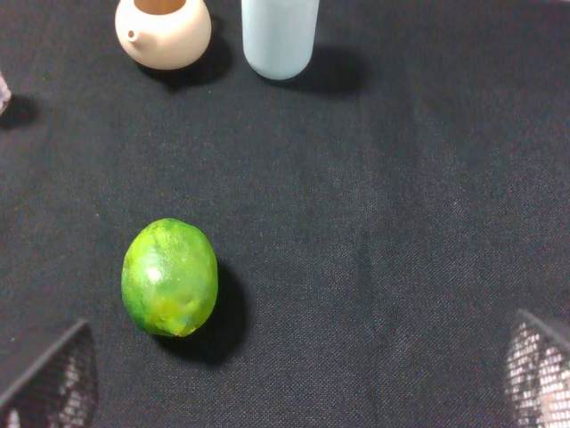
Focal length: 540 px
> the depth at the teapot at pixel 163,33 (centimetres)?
Approximately 48.1 centimetres
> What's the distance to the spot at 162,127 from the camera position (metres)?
Approximately 0.485 metres
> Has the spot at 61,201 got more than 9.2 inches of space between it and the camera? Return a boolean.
True
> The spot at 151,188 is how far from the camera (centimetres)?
Approximately 44.6 centimetres
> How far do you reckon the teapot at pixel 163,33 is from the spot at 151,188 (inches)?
Approximately 5.6 inches
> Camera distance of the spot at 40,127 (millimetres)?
Approximately 474 millimetres
